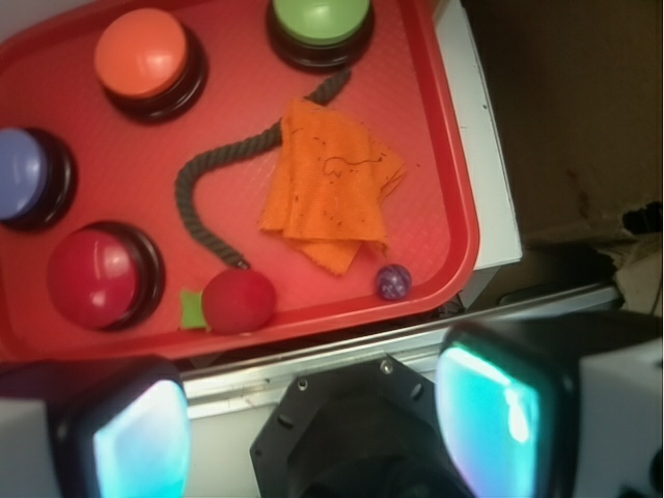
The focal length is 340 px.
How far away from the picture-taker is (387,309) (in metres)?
0.254

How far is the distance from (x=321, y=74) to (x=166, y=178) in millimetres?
151

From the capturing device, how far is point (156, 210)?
0.882 feet

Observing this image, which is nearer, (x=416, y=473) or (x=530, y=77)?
(x=416, y=473)

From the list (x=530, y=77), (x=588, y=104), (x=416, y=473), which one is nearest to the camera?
(x=416, y=473)

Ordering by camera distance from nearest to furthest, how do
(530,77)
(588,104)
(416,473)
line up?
(416,473) < (588,104) < (530,77)

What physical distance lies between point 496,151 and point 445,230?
81mm

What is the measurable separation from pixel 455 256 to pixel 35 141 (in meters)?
0.338

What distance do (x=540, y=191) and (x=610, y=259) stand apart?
0.277ft

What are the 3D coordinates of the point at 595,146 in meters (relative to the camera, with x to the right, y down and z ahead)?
(0.217, -0.083, 0.248)

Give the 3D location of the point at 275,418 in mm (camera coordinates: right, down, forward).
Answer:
(-28, 114, 235)

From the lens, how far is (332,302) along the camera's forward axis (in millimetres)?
269

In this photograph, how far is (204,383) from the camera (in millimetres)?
251

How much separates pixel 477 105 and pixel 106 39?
0.297 metres

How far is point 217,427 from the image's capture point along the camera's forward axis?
10.10 inches

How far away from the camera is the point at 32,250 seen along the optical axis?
0.267 metres

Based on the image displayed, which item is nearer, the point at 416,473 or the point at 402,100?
the point at 416,473

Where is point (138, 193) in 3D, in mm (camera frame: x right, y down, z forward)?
(-142, -48, 269)

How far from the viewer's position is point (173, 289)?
0.267 meters

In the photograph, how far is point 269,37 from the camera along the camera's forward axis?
27.2 cm

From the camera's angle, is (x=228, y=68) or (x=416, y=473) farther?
(x=228, y=68)

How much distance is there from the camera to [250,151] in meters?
0.264

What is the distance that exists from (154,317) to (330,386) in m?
0.147
